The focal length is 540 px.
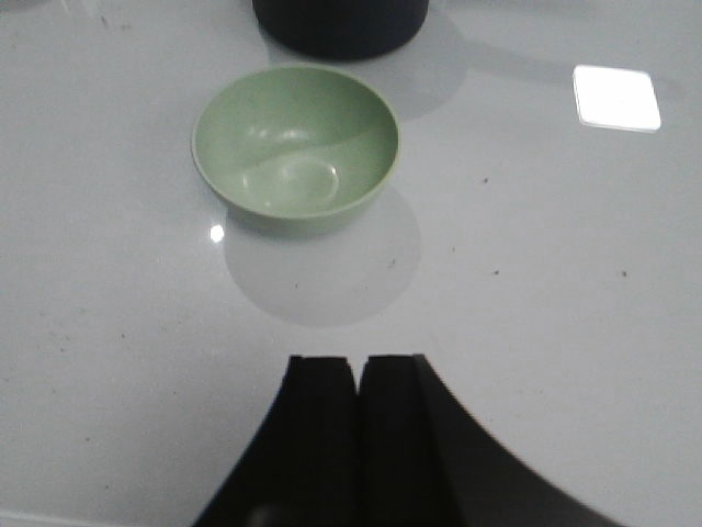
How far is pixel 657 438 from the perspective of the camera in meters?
0.315

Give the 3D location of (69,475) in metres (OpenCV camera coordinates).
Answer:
(-0.149, 0.120, 0.292)

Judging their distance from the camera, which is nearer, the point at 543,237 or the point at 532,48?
the point at 543,237

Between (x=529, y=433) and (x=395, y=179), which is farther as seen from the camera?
(x=395, y=179)

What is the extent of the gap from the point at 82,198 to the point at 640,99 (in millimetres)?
452

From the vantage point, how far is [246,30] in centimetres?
48.8

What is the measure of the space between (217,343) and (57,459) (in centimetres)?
10.3

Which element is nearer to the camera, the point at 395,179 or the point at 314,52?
the point at 395,179

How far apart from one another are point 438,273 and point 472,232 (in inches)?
1.74

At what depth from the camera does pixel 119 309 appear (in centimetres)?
34.1

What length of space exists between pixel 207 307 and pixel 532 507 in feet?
0.975

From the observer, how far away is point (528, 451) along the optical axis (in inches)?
12.12

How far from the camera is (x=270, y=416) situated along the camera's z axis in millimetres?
92

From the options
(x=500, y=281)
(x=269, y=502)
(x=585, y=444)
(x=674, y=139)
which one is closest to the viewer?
(x=269, y=502)

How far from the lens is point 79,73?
447 millimetres

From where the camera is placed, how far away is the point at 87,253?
0.361 m

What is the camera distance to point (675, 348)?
0.346 m

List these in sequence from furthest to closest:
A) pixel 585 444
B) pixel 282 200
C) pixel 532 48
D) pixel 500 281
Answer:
1. pixel 532 48
2. pixel 282 200
3. pixel 500 281
4. pixel 585 444

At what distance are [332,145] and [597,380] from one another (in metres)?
0.245

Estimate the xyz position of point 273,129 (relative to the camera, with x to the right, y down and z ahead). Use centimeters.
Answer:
(-5.8, -9.6, 42.6)

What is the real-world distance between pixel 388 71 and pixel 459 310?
230mm

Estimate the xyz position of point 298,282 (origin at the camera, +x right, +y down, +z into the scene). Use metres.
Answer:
(-0.032, 0.021, 0.358)

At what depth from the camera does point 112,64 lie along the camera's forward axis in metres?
0.455
